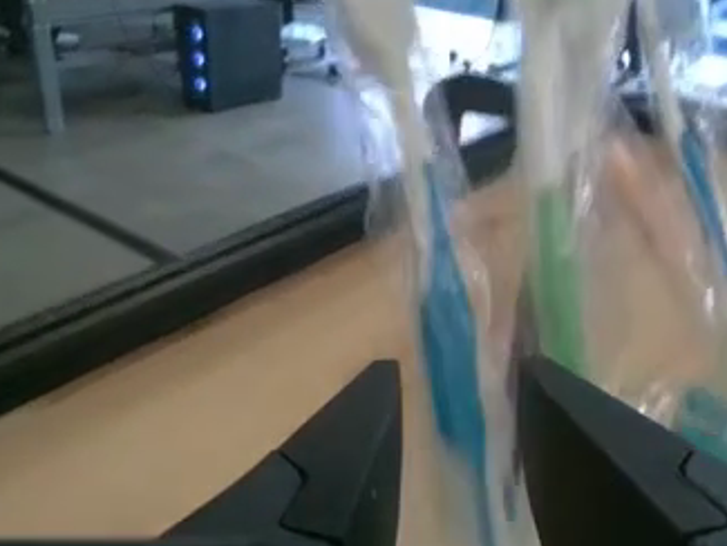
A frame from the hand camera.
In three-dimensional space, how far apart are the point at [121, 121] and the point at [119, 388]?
332.9 cm.
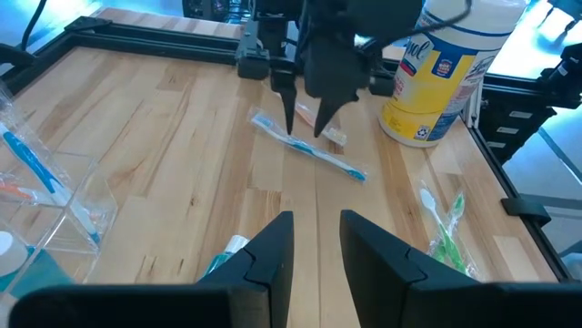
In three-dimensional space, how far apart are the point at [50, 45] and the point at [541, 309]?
69.0 cm.
